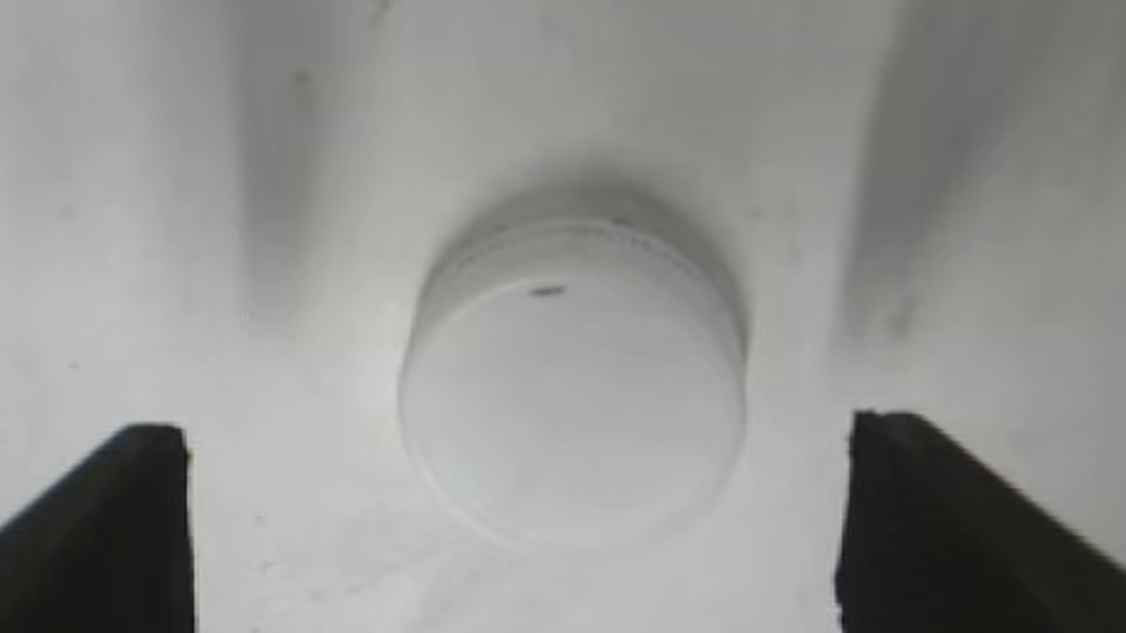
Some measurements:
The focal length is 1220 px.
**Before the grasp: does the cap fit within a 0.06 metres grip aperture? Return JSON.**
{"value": true}

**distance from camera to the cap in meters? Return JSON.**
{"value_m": 0.136}

